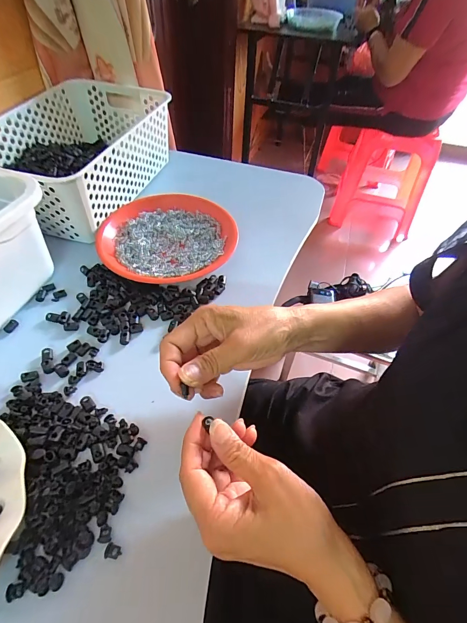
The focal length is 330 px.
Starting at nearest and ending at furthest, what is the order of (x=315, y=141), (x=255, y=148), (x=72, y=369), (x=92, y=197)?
(x=72, y=369) < (x=92, y=197) < (x=315, y=141) < (x=255, y=148)

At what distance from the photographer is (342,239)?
163.6 cm

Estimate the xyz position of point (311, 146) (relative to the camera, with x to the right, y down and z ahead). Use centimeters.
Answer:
(41.8, -88.3, 174.5)

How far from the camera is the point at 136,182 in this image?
21.18 inches

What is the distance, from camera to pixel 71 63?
567 millimetres

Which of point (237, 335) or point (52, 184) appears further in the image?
point (52, 184)

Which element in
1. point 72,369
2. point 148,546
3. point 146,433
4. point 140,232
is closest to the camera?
point 148,546

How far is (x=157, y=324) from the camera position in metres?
0.397

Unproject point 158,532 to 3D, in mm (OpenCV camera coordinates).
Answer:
(-59, 175, 259)

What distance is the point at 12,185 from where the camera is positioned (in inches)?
15.09

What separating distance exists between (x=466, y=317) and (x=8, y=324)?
1.641 ft

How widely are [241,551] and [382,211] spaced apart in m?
1.661

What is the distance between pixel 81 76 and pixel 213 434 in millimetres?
680

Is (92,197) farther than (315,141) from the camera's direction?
No

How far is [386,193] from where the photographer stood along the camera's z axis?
175.1cm

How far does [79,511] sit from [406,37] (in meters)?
1.327

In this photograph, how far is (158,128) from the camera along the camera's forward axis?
21.68 inches

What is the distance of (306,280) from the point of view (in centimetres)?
150.7

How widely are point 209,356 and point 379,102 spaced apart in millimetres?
1418

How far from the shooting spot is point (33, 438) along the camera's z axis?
0.949 ft

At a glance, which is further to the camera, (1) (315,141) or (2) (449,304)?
(1) (315,141)

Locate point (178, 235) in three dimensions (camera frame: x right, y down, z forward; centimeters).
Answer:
(-8.2, -11.4, 49.1)
